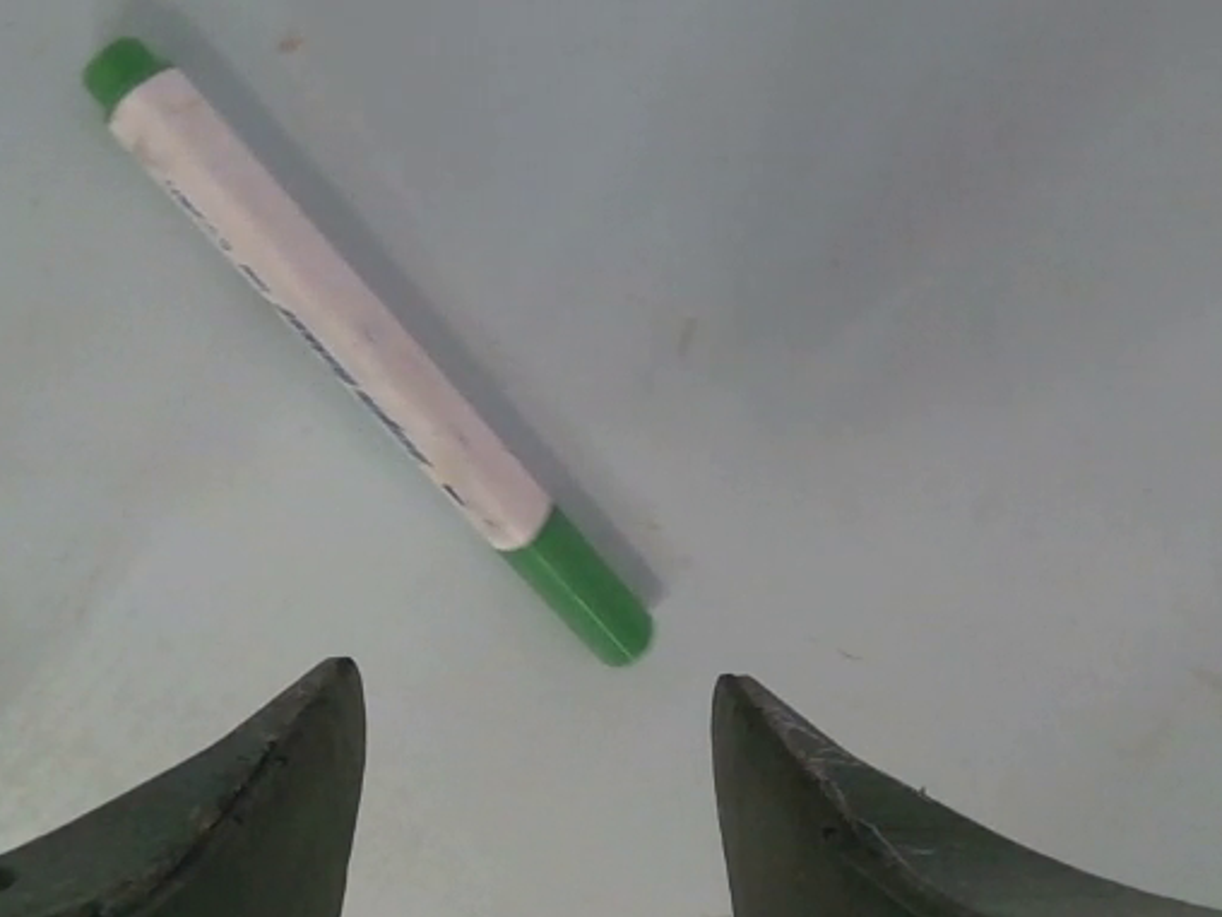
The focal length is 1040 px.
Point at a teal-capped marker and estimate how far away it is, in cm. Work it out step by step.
Location: (171, 131)
Opposite edges: (102, 54), (644, 648)
Apparent size = sqrt((644 - 102)^2 + (648 - 54)^2) = 804 px
True size: about 12.2 cm
Distance from the camera = focal length * true size / apparent size = 1040 * 12.2 / 804 = 15.8 cm
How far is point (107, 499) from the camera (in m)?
0.17
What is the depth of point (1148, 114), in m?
0.17
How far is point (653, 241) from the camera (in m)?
0.17
